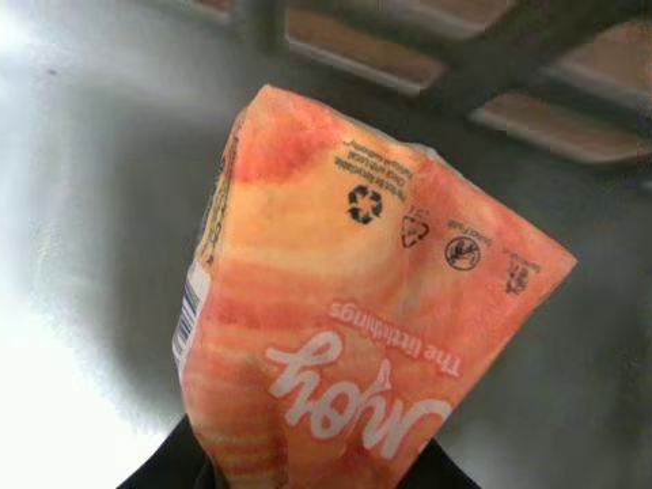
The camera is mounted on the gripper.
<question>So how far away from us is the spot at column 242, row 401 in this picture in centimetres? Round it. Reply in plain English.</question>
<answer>In camera coordinates, the spot at column 242, row 401 has a depth of 6cm.</answer>
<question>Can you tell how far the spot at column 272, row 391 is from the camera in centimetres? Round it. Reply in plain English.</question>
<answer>The spot at column 272, row 391 is at a depth of 6cm.</answer>
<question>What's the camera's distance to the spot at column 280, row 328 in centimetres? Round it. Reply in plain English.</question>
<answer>From the lens, the spot at column 280, row 328 is about 6cm away.</answer>
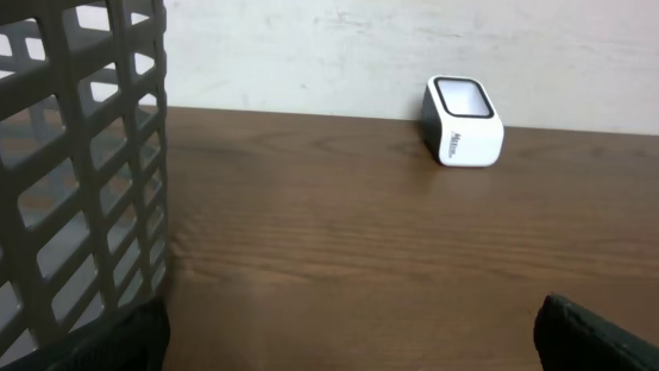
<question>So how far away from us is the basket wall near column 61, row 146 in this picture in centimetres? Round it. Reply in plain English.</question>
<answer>In camera coordinates, the basket wall near column 61, row 146 has a depth of 13cm.</answer>
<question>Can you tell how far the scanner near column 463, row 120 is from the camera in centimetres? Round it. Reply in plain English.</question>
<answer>The scanner near column 463, row 120 is at a depth of 47cm.</answer>
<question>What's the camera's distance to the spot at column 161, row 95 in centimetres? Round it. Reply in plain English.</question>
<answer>From the lens, the spot at column 161, row 95 is about 21cm away.</answer>
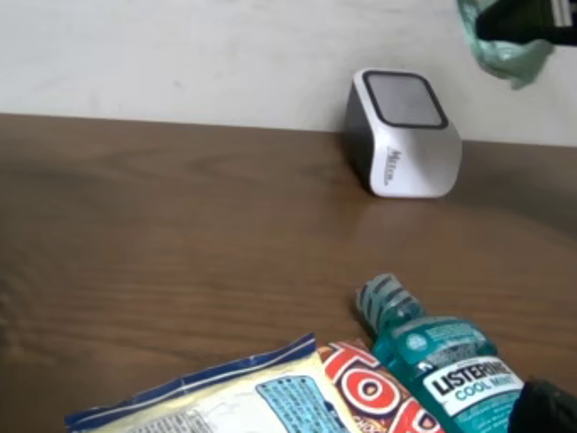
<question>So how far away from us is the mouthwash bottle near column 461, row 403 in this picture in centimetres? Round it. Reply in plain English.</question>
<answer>In camera coordinates, the mouthwash bottle near column 461, row 403 has a depth of 28cm.</answer>
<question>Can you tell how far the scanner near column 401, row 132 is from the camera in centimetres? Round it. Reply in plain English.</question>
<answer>The scanner near column 401, row 132 is at a depth of 49cm.</answer>
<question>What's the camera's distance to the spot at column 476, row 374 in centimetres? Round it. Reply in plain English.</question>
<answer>From the lens, the spot at column 476, row 374 is about 29cm away.</answer>
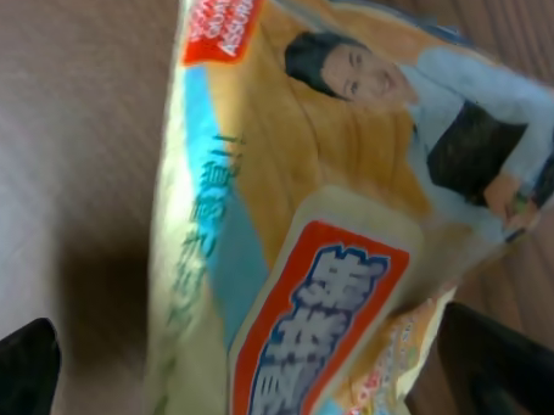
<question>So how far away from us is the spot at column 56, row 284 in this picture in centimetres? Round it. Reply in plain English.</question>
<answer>In camera coordinates, the spot at column 56, row 284 has a depth of 10cm.</answer>
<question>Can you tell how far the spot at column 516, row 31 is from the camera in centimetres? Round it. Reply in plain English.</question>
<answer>The spot at column 516, row 31 is at a depth of 15cm.</answer>
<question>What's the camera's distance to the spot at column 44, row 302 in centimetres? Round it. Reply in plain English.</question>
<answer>From the lens, the spot at column 44, row 302 is about 10cm away.</answer>
